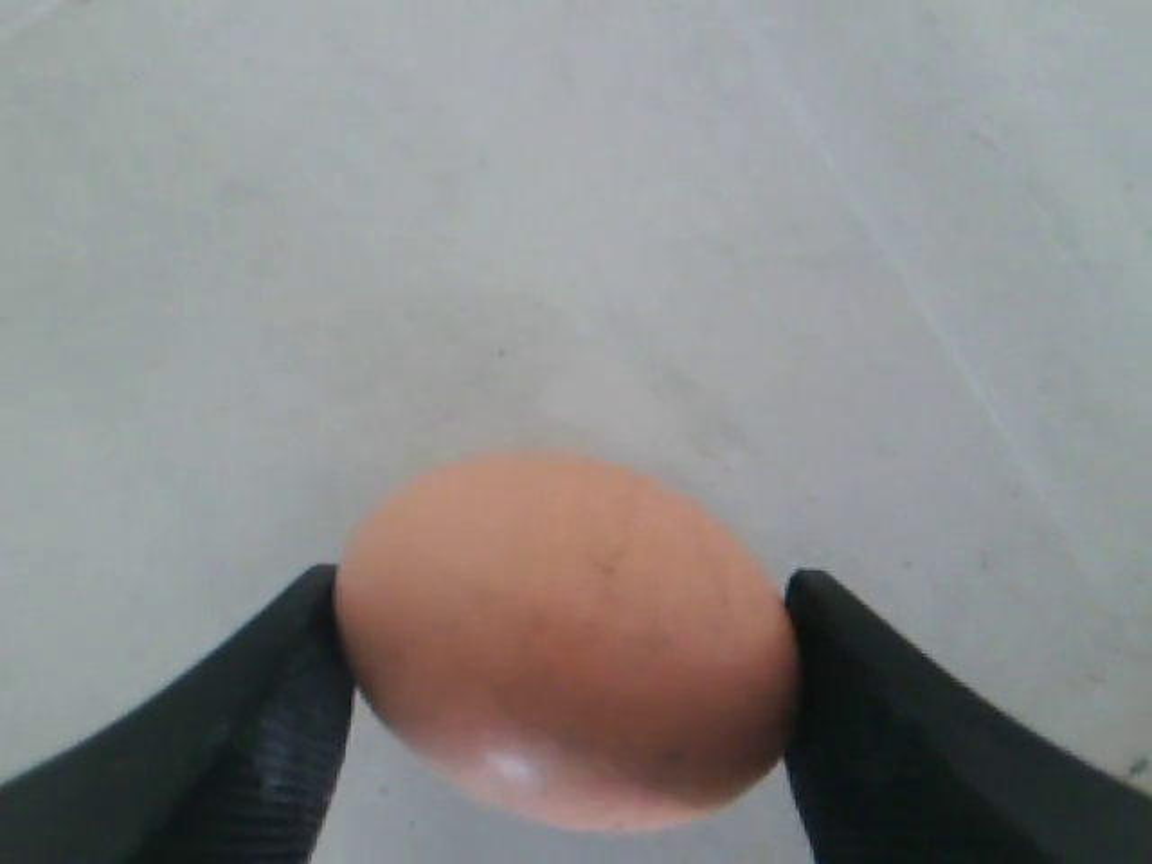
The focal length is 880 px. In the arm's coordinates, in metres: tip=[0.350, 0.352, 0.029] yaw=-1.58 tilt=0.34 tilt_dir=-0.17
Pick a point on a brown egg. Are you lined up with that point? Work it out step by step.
Brown egg: pixel (558, 629)
Where the gripper would land: (569, 631)
Offset right in the picture ≈ -0.003 m
Offset up in the picture ≈ 0.008 m
Picture right, in the arm's axes = (cos(yaw), sin(yaw)) = (cos(-1.58), sin(-1.58)) = (-0.009, -1.000)
Picture up, in the arm's axes = (-sin(yaw), cos(yaw)) = (1.000, -0.009)
Move = offset right * picture right + offset up * picture up = -0.003 * (-0.009, -1.000) + 0.008 * (1.000, -0.009) = (0.008, 0.003) m
Goal = tip + move = (0.350, 0.352) + (0.008, 0.003) = (0.358, 0.355) m
Distance to move = sqrt(0.008^2 + 0.003^2) = 0.009 m
Lined up (within 0.02 m)? 0.009 < 0.02, so yes
